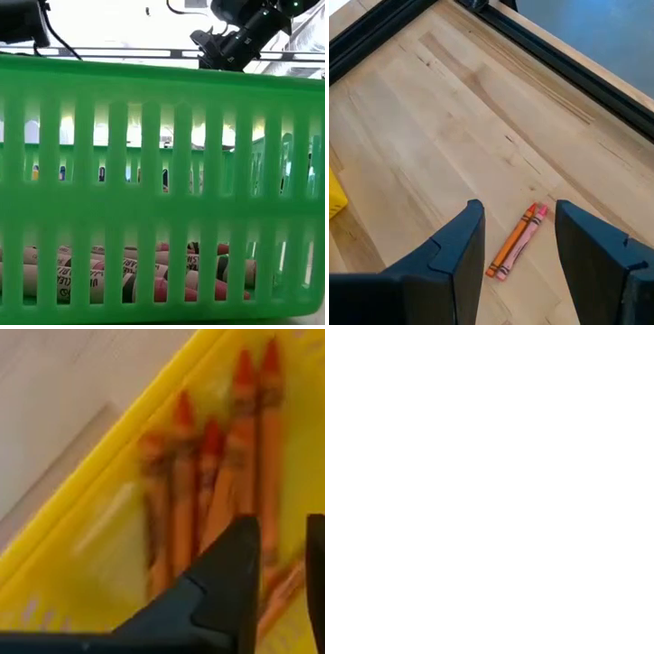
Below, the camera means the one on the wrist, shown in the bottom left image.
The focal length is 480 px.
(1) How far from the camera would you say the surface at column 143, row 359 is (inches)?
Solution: Roughly 6.7 inches.
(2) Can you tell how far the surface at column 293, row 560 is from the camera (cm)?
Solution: Roughly 19.0 centimetres.
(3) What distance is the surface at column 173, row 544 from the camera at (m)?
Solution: Roughly 0.180 metres.
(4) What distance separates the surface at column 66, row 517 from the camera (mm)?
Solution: Roughly 126 millimetres.
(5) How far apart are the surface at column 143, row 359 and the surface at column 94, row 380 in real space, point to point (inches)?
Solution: Roughly 0.7 inches.
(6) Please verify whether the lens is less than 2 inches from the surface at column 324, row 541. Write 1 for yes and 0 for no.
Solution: 0
